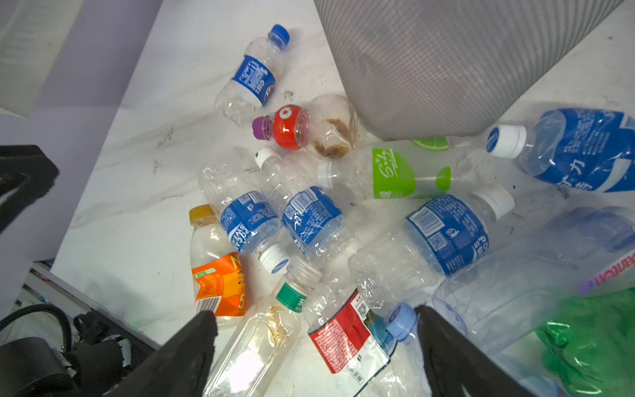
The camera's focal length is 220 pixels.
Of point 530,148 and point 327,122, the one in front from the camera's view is point 530,148.
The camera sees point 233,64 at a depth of 41.5 centimetres.
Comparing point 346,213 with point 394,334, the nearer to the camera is point 394,334.
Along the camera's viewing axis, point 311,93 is 34.9 centimetres out.
